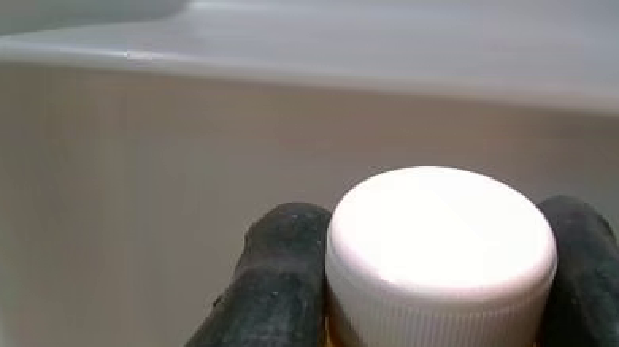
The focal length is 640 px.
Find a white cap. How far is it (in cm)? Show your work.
Pixel: (440, 271)
Endpoints: (328, 250), (539, 315)
Span in pixels = √((539 − 328)² + (315 − 250)²) = 221 px
True span ≈ 2.6 cm
Distance = focal length × true span ÷ span in pixels = 640 × 2.6 ÷ 221 = 7.5 cm
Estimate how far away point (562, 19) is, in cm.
24.4
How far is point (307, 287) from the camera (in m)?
0.07
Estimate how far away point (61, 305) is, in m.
0.31
